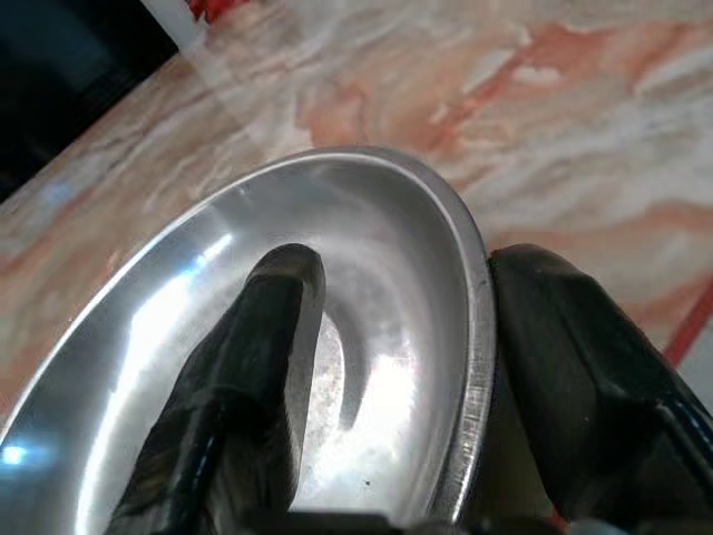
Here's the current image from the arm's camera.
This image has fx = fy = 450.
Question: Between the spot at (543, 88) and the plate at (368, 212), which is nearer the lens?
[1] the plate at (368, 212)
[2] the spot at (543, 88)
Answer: 1

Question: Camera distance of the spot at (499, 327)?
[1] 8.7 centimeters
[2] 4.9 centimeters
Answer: 1

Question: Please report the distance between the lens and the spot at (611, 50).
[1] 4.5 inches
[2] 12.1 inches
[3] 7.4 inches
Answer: 3

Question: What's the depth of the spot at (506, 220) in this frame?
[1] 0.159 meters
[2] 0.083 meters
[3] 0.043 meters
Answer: 1

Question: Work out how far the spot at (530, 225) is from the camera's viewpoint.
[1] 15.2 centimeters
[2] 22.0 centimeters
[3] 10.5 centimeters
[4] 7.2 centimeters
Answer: 1

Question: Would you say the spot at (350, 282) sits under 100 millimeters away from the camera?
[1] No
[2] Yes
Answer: 1

